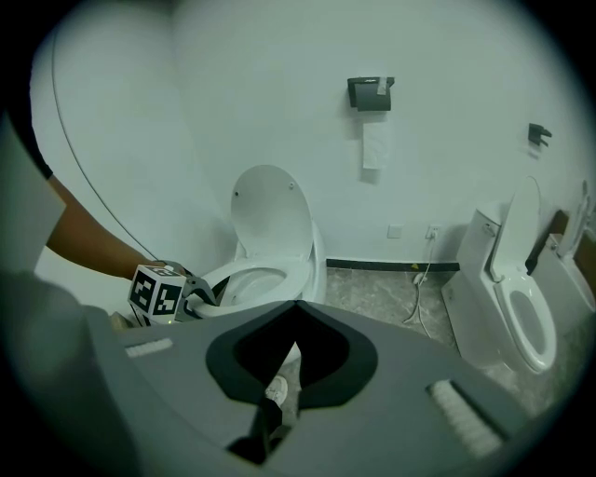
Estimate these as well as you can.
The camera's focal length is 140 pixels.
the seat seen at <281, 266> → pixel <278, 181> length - 34.6 centimeters
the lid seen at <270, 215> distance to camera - 56.7 centimeters
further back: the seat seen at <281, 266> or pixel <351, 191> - pixel <351, 191>
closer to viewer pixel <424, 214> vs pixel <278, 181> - pixel <278, 181>
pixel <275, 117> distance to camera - 58.4 centimeters
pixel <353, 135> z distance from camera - 53.9 centimeters
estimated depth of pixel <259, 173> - 50.3 centimeters
